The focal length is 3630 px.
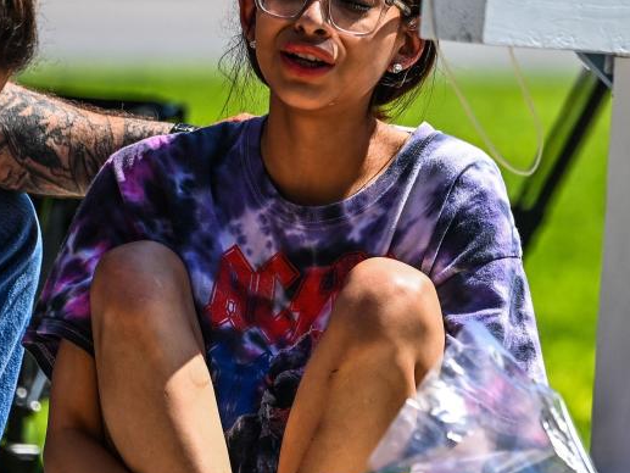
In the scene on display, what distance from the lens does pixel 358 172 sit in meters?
5.41

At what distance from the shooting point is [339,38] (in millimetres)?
5317

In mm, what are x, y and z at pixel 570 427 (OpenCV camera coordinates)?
(318, 237, 4522)

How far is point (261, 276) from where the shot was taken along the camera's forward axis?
17.4ft

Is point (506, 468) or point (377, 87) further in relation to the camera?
point (377, 87)

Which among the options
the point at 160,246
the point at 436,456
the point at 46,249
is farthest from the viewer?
the point at 46,249

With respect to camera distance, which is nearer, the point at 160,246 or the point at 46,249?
the point at 160,246

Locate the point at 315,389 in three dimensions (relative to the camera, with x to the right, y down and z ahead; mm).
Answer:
(0, 203, 4817)

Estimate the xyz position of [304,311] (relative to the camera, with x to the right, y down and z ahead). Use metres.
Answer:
(-0.02, 0.11, 5.29)

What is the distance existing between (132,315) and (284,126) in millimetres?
597

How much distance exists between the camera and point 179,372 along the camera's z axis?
4.91m

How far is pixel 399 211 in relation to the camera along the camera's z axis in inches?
209

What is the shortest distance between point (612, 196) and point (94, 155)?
1.36 meters

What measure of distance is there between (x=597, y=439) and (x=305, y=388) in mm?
430

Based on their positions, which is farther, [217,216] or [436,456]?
[217,216]

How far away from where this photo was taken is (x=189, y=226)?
5397 mm

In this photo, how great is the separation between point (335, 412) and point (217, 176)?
0.82m

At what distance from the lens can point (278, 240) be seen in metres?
5.36

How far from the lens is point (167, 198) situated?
17.9ft

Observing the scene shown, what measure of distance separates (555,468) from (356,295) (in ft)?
1.65

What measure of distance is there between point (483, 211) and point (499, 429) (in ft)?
3.03

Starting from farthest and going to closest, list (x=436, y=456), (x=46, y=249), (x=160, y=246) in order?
1. (x=46, y=249)
2. (x=160, y=246)
3. (x=436, y=456)

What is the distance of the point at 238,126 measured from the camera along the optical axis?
18.4ft
